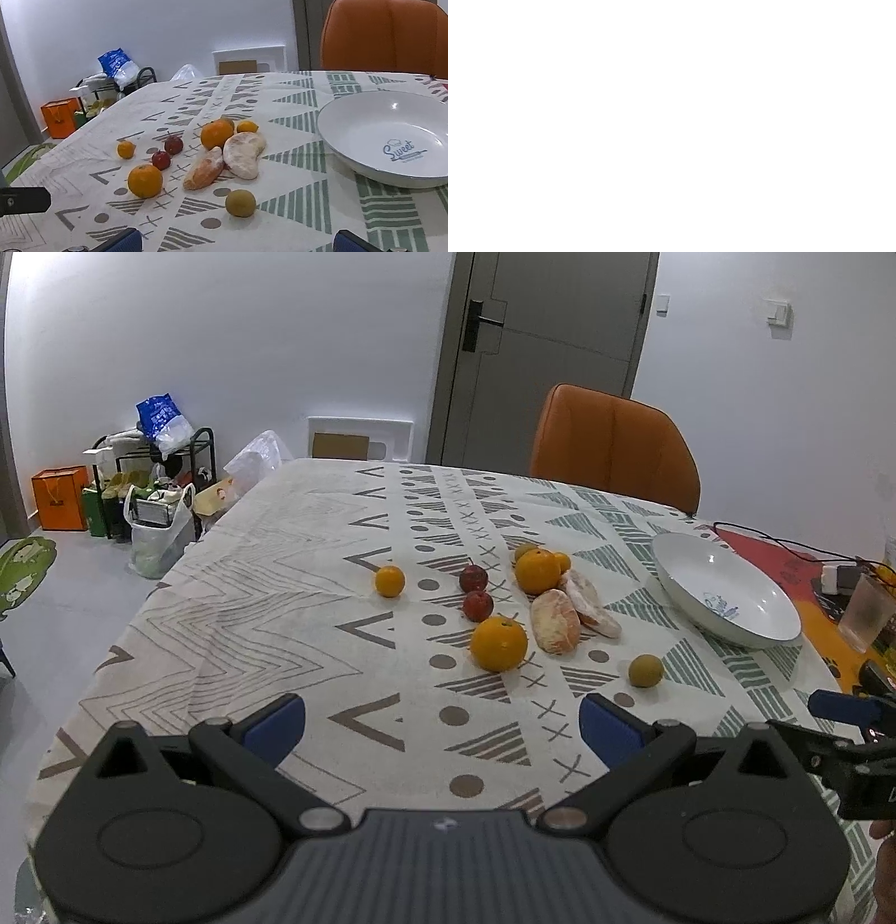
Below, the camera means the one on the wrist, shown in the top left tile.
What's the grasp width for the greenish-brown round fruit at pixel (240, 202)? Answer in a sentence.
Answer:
From the image, the width of the greenish-brown round fruit at pixel (240, 202) is estimated at 30 mm.
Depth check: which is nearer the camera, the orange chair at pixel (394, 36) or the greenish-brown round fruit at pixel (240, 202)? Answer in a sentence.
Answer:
For the orange chair at pixel (394, 36) versus the greenish-brown round fruit at pixel (240, 202), closer to the camera is the greenish-brown round fruit.
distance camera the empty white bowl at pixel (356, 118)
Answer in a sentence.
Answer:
The distance from the camera to the empty white bowl at pixel (356, 118) is 376 mm.
